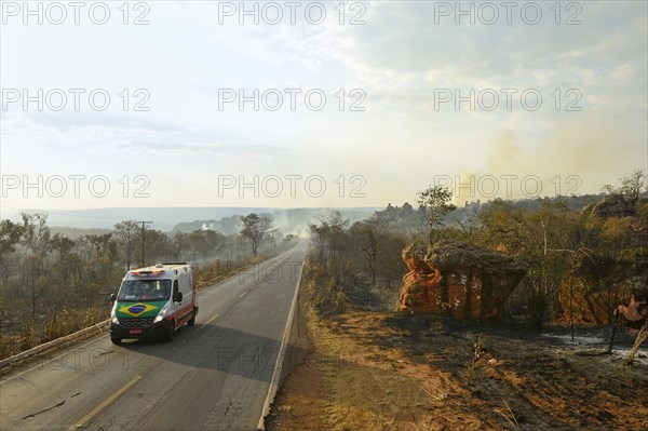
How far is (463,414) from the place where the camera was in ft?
26.7

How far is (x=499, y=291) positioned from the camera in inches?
659

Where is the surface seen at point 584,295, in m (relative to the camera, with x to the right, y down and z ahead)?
(11.55, 3.54, 17.44)

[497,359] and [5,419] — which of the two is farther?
[497,359]

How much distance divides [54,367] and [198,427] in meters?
6.62

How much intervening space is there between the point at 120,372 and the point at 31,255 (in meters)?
71.4

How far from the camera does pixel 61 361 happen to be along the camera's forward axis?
12.3 m

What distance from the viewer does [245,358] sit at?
12750 mm

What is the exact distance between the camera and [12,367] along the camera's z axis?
11547 millimetres

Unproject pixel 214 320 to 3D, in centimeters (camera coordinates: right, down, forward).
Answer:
(-522, 499, 1875)

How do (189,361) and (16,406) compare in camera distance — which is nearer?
(16,406)

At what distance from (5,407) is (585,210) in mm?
46259

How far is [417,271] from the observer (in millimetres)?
19062

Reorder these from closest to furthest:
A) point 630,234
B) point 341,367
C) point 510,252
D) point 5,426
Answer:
point 5,426, point 341,367, point 510,252, point 630,234

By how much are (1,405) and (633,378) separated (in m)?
15.2

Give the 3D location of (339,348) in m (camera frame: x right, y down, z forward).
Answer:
(0.56, 4.72, 13.98)

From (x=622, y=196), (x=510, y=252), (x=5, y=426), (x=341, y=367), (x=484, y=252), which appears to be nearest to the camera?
(x=5, y=426)

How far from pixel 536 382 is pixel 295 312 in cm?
1321

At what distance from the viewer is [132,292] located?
14.6 metres

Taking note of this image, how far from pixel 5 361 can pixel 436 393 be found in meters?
12.3

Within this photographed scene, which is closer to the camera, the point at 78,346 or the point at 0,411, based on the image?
the point at 0,411

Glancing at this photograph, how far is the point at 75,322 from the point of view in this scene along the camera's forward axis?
1814cm

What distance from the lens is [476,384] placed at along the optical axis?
10039 mm
